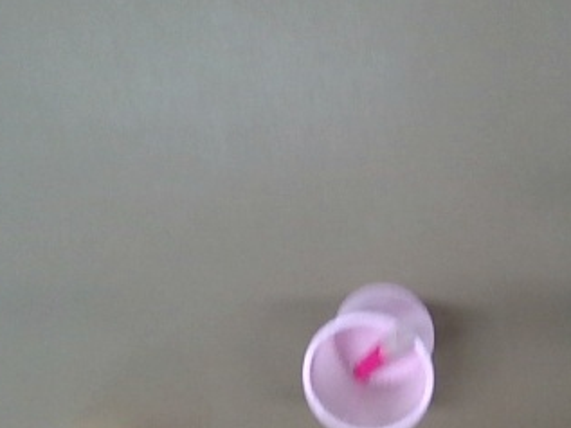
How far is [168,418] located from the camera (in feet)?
2.037

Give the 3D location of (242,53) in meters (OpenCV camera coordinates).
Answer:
(-0.031, -0.123, 0.560)

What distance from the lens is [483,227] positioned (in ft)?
1.747

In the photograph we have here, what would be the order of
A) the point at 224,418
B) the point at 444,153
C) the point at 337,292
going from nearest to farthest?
the point at 444,153
the point at 337,292
the point at 224,418

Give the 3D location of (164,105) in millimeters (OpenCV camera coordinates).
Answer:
(-93, -85, 581)

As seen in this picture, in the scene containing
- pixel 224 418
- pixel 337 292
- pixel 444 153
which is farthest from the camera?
pixel 224 418

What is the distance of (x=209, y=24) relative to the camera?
563mm

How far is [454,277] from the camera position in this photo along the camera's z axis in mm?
543

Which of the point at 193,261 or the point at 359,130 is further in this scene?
the point at 193,261

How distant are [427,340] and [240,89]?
0.798 feet

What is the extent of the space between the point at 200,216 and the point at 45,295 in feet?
0.525

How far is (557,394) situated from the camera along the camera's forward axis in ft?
1.754

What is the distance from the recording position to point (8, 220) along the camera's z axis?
0.629 m

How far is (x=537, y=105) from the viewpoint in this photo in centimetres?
51.1

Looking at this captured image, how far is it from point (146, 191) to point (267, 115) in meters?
0.120

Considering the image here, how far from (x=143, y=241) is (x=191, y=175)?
72 millimetres

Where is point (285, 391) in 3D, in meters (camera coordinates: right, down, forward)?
(0.000, 0.152, 0.591)

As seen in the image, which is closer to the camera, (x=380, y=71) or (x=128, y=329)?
(x=380, y=71)

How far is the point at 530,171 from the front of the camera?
51.8 centimetres

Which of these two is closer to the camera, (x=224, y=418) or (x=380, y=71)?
(x=380, y=71)

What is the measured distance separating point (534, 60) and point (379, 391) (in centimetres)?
28.2

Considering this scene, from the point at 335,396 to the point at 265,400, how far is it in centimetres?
9.8

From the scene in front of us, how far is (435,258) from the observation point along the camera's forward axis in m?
0.545
